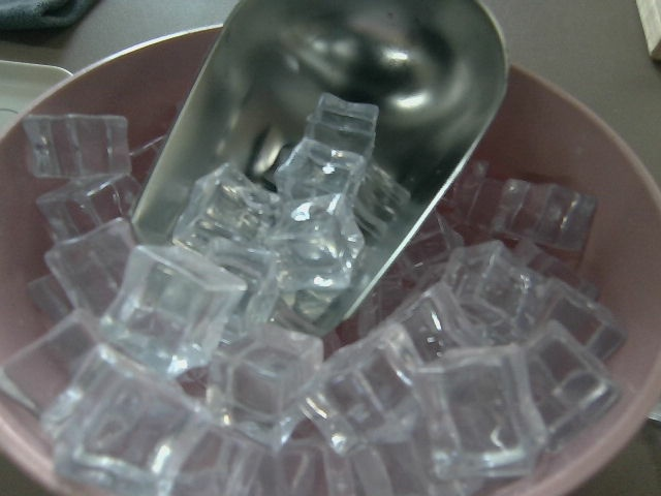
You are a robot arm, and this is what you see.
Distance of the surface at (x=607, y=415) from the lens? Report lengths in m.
0.120 m.
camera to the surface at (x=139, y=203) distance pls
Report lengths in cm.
17.6 cm.
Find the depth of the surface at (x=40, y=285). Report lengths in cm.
17.6 cm.
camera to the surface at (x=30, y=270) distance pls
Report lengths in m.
0.182 m.
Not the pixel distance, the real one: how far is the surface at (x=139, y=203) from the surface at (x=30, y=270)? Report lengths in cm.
5.1 cm.
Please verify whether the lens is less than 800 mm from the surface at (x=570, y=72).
Yep.
